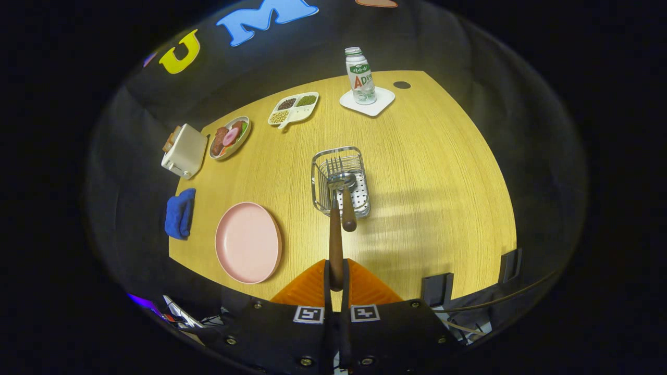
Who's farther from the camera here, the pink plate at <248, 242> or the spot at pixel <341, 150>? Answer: The pink plate at <248, 242> is further away.
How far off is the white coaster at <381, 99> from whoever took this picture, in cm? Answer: The camera is 39.5 cm from the white coaster at <381, 99>.
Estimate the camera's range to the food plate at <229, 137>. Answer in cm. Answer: Roughly 49.3 cm from the viewpoint.
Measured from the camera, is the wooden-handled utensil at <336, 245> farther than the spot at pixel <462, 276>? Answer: No.
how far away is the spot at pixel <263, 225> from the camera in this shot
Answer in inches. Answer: About 13.5 in.
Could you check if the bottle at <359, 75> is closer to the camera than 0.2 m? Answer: No.
